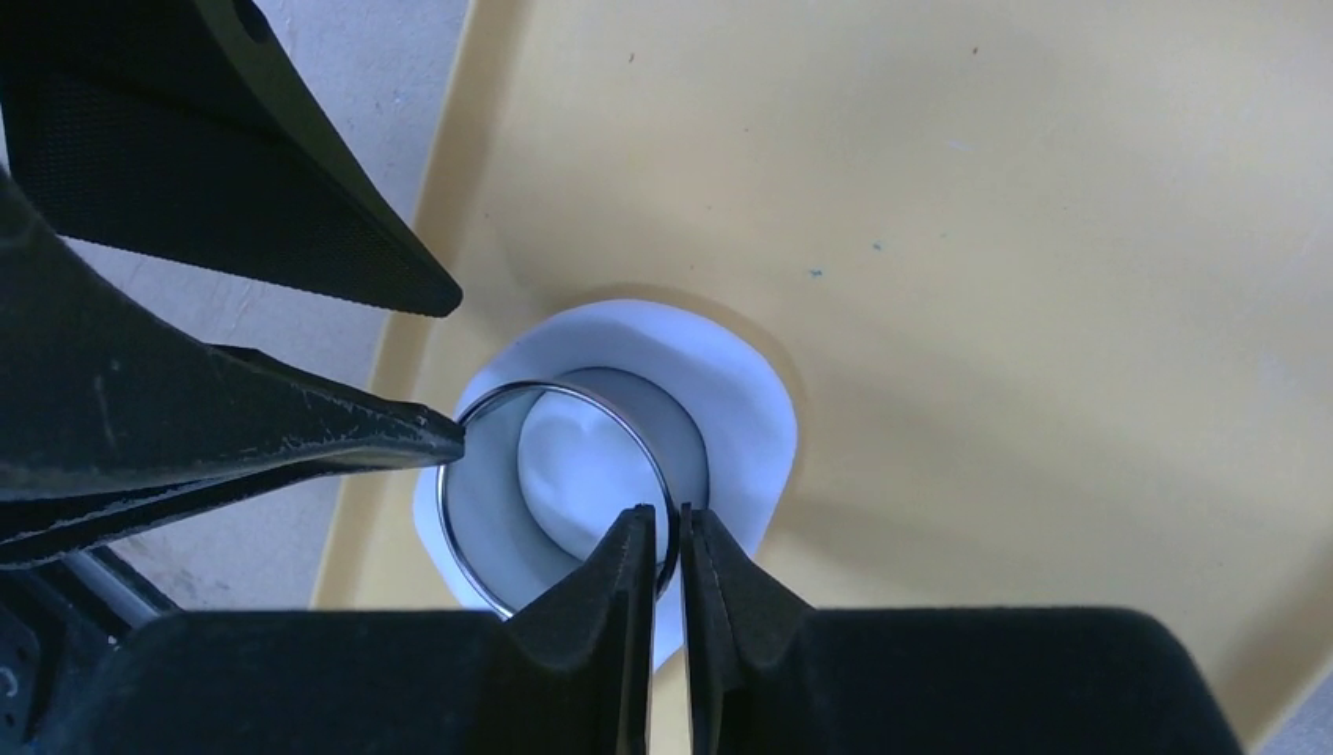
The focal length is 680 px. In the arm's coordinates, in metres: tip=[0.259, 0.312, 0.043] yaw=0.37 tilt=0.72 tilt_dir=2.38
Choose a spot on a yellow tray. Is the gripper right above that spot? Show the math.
Yellow tray: pixel (983, 197)
Going straight down, the gripper lands at: (696, 483)
Gap right in the picture ~ 0.059 m
Gap up in the picture ~ 0.066 m
Picture right, in the arm's axes = (cos(yaw), sin(yaw)) = (cos(0.37), sin(0.37)) = (0.932, 0.362)
Picture up, in the arm's axes = (-sin(yaw), cos(yaw)) = (-0.362, 0.932)
Move = gap right * picture right + gap up * picture up = 0.059 * (0.932, 0.362) + 0.066 * (-0.362, 0.932) = (0.031, 0.083) m
Target = tip + move = (0.259, 0.312) + (0.031, 0.083) = (0.290, 0.395) m
Length of the move = sqrt(0.031**2 + 0.083**2) = 0.089 m
Lined up (within 0.02 m)? 0.089 >= 0.02, so no
